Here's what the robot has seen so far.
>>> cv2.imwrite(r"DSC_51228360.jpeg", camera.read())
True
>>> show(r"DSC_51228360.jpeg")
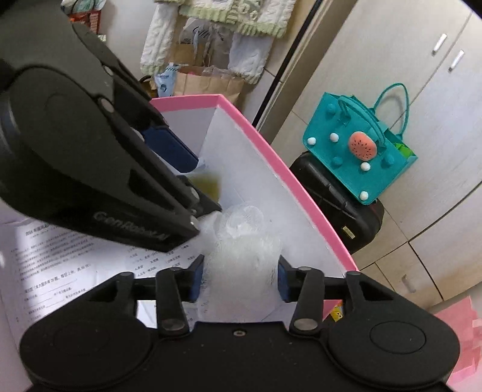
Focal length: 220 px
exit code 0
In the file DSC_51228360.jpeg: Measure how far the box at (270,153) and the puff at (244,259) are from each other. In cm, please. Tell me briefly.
Estimated: 10.8cm.
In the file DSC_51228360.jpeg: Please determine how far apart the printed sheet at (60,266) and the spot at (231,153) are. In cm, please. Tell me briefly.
It comes to 20.6cm.
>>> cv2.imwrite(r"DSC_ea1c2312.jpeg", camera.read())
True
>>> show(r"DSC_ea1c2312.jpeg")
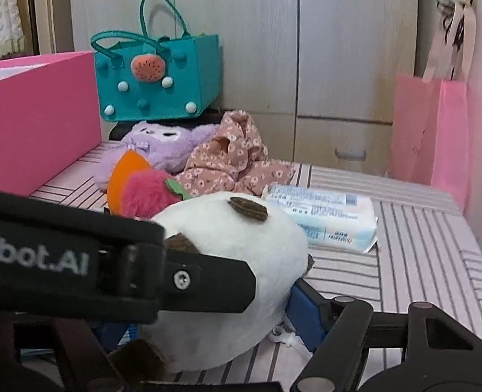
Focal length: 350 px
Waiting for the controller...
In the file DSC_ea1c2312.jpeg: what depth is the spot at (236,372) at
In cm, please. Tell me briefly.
Somewhere near 15.1cm.
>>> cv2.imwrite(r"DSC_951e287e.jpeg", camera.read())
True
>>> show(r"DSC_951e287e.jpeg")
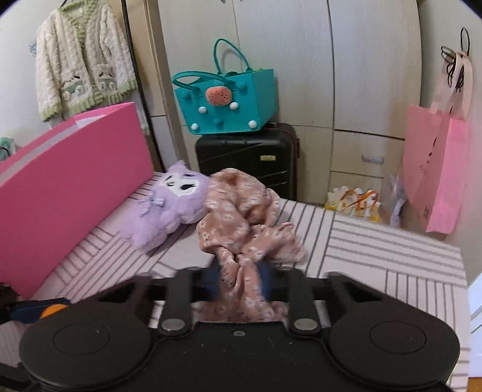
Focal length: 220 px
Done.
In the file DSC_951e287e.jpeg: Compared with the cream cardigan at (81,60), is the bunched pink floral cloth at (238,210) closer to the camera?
Yes
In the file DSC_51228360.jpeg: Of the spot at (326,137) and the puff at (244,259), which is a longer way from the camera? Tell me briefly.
That's the spot at (326,137).
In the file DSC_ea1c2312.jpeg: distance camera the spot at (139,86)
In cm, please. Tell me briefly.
It's 84.2cm away.
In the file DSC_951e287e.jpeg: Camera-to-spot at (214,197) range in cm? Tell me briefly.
The spot at (214,197) sits about 13.8cm away.
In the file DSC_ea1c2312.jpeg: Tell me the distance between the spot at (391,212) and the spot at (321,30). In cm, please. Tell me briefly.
Around 78.1cm.
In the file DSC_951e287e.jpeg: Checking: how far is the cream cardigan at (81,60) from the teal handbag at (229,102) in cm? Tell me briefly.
Estimated: 80.7cm.
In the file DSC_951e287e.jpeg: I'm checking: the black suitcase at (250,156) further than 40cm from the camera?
Yes
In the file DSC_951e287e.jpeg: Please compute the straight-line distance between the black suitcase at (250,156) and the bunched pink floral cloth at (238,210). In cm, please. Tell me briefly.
Straight line: 62.1cm.
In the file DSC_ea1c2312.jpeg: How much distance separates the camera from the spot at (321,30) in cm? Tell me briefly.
Somewhere near 90.0cm.
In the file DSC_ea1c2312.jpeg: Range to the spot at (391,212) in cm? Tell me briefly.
The spot at (391,212) sits about 28.3cm away.
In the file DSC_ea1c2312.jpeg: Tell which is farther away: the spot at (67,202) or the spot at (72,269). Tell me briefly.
That would be the spot at (67,202).
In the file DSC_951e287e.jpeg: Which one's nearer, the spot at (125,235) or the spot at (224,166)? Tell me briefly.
The spot at (125,235), it seems.
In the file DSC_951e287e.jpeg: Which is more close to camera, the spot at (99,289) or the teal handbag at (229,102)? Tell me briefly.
The spot at (99,289) is nearer the lens.
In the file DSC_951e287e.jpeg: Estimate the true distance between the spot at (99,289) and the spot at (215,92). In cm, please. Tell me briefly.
My estimate is 64.5cm.
